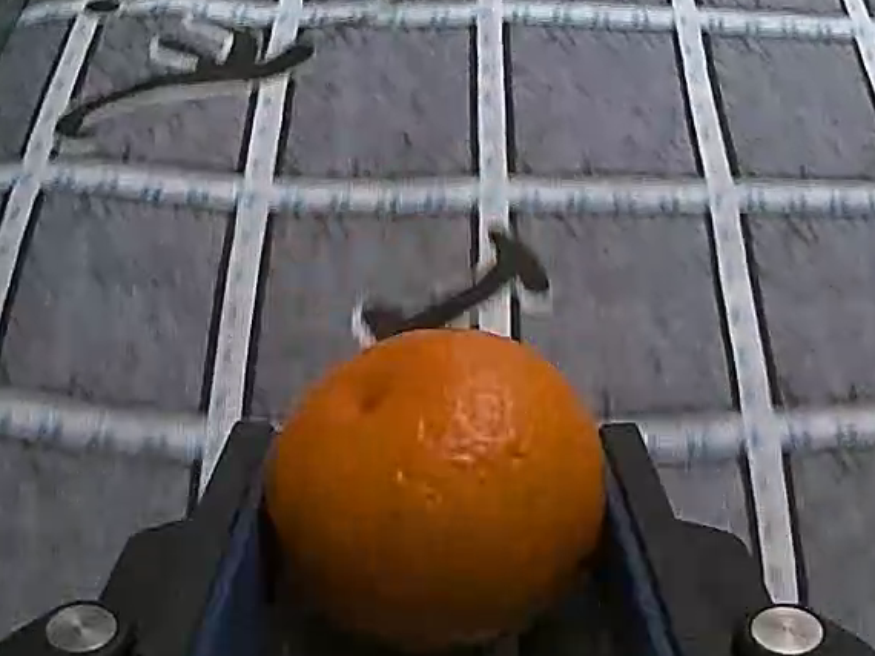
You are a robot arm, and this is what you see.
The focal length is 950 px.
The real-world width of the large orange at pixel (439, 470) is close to 3.6 cm.
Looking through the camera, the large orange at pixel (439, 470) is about 9.3 cm away.
